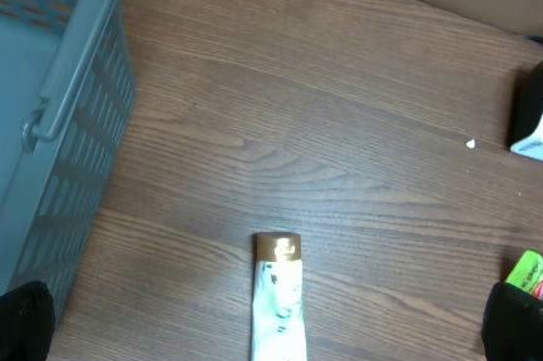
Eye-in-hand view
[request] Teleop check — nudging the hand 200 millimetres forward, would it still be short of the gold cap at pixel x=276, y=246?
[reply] Yes
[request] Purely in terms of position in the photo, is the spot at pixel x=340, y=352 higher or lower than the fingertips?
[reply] Lower
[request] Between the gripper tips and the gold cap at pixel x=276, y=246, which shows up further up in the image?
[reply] The gold cap at pixel x=276, y=246
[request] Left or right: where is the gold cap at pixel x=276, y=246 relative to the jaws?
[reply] Right
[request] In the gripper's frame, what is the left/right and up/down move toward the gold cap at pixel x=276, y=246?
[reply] Right: 14 millimetres, then down: 197 millimetres
